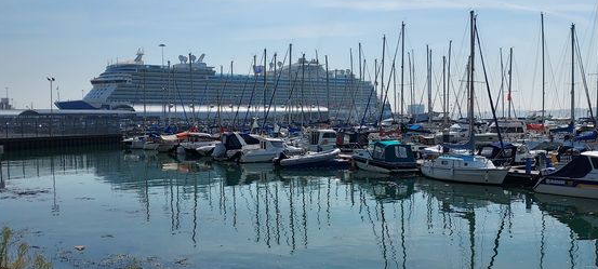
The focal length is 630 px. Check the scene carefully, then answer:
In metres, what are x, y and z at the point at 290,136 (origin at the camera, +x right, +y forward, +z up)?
(-0.71, 51.88, -0.18)

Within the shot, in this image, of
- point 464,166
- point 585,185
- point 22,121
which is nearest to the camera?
point 585,185

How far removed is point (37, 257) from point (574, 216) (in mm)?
15984

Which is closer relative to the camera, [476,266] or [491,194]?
[476,266]

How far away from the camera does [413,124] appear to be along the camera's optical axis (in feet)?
171

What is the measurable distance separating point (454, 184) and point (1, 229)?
18.9 metres

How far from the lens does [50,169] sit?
39.4 metres

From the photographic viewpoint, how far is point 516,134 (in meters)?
47.0

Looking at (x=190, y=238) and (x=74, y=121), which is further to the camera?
(x=74, y=121)

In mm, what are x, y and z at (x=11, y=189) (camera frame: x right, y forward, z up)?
(-13030, 28444, -2499)

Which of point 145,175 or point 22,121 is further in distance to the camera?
point 22,121

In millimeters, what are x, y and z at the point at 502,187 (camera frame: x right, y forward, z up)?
(8769, 27407, -2290)

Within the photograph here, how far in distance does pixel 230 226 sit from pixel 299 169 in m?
18.1

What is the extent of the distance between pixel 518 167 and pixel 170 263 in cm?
2075

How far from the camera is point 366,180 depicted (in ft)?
103

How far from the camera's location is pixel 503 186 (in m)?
27.6

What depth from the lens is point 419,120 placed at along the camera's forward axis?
65913mm

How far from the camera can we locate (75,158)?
48.6m

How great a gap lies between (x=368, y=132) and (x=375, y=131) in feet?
5.14

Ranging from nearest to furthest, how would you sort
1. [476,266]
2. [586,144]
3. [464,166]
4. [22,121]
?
[476,266]
[464,166]
[586,144]
[22,121]

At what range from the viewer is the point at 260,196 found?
1041 inches

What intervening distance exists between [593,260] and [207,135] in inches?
1577

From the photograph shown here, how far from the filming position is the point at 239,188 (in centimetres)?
2911
